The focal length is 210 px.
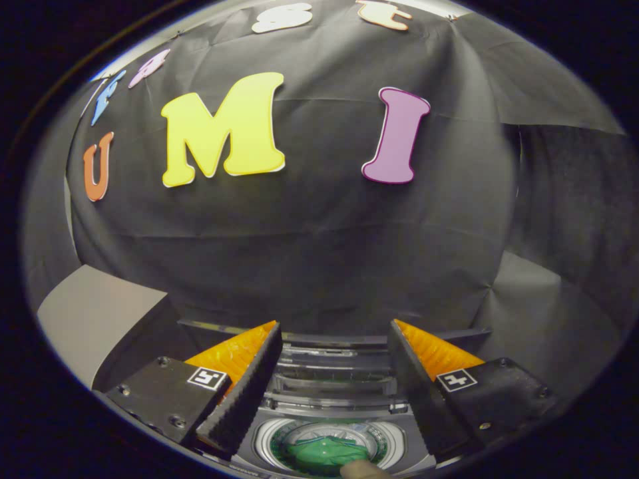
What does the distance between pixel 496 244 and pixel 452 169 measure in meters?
0.27

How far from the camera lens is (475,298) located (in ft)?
1.60

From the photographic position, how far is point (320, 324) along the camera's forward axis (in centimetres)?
65.4

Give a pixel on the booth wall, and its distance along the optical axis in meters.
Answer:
(321, 233), 0.519 meters

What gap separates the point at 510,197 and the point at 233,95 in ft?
2.51

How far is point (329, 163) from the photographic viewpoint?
0.45 meters

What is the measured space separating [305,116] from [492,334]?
831mm

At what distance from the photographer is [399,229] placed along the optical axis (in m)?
0.50

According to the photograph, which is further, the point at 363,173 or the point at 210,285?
the point at 210,285

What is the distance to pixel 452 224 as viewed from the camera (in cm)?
46.6

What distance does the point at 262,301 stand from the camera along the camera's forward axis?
2.037 ft

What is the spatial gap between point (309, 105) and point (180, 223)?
48.7 centimetres

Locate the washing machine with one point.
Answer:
(323, 426)

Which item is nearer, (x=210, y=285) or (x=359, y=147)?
(x=359, y=147)

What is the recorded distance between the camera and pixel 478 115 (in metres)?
0.34

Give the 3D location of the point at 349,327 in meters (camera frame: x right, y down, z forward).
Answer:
(0.095, 0.336, 0.652)

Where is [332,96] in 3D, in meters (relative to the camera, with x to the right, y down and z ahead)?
(0.018, -0.368, 0.373)

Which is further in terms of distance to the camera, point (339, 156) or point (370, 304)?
point (370, 304)

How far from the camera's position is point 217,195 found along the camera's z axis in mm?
482
